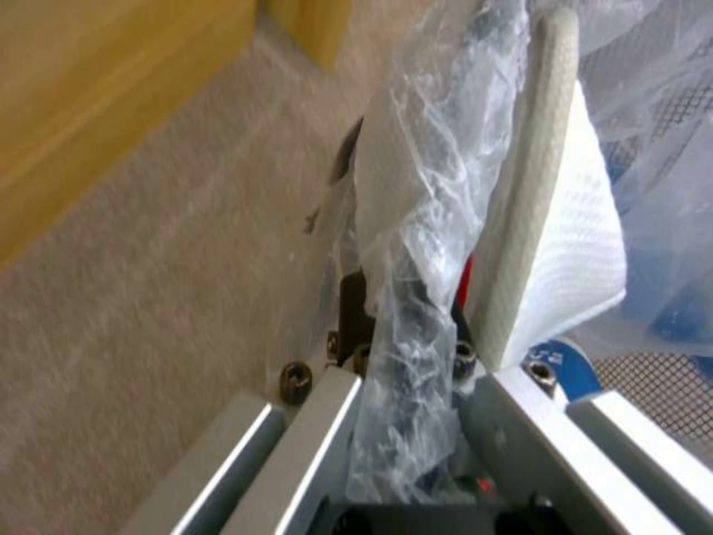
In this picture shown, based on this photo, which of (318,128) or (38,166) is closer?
(38,166)

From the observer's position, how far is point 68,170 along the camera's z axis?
41.7cm

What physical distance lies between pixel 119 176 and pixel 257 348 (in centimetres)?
25.4

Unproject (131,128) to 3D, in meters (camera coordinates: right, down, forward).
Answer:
(-0.296, -0.141, 0.477)

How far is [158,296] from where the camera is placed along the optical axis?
46.3 cm

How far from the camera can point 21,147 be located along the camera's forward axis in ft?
1.210

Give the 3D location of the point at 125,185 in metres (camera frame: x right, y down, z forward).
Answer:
(-0.308, -0.086, 0.483)

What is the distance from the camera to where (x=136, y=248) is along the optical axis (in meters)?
0.467

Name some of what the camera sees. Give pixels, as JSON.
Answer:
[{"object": "bag", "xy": [416, 224]}]

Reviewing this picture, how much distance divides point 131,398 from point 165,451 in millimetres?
62

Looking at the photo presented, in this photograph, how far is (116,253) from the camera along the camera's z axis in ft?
1.497

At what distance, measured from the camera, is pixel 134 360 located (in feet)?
1.434

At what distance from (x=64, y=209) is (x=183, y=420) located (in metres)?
0.244

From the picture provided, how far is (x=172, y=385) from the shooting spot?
0.446 metres

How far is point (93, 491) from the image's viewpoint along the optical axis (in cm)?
39.6

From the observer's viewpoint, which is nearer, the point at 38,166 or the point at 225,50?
the point at 38,166

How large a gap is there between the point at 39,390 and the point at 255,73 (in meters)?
0.458

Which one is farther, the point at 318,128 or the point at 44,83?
the point at 318,128
